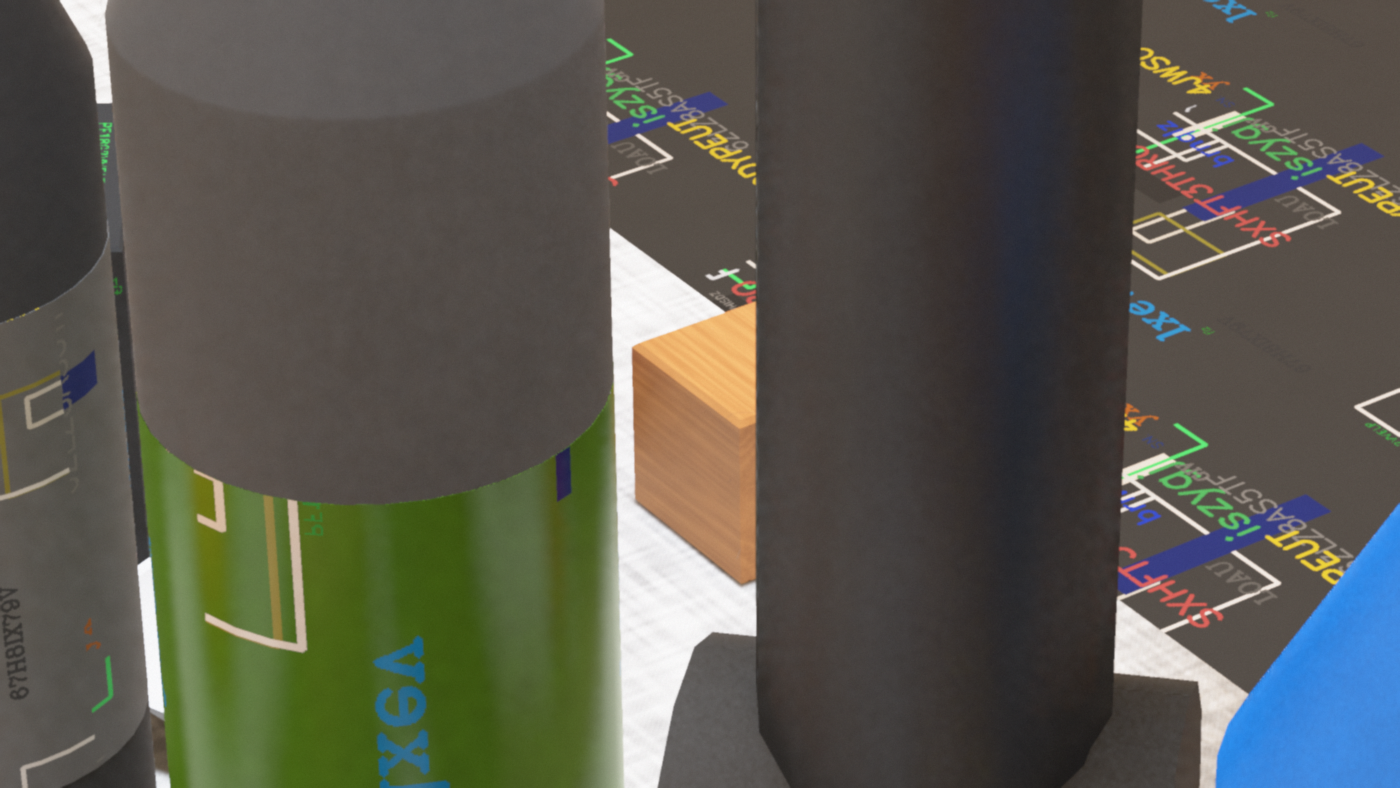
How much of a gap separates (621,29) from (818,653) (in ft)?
8.334

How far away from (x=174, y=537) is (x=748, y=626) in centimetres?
24.3

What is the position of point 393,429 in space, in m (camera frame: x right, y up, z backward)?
(-0.054, -0.006, -0.844)

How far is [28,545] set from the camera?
94.5 centimetres

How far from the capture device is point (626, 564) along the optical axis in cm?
111.7

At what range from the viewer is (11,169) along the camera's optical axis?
904 millimetres

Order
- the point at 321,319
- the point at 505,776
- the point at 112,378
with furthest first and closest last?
1. the point at 112,378
2. the point at 505,776
3. the point at 321,319

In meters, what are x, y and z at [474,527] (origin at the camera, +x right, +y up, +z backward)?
(-0.040, -0.024, -0.859)

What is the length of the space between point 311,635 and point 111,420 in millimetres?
107

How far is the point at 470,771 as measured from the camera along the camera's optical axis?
0.886 meters

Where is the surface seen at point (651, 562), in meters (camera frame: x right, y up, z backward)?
(-0.011, -0.039, -1.117)

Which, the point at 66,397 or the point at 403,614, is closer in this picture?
the point at 403,614

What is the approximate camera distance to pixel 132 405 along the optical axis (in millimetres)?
1092

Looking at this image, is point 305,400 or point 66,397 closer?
point 305,400

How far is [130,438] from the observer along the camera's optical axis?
3.598 ft

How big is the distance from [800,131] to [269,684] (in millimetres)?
231

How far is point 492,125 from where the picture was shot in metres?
0.821

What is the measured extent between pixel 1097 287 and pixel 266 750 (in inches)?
9.67

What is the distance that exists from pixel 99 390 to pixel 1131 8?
0.322m

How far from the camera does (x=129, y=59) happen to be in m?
0.830

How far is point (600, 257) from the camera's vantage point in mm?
863

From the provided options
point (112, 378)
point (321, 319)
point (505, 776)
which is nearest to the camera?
point (321, 319)
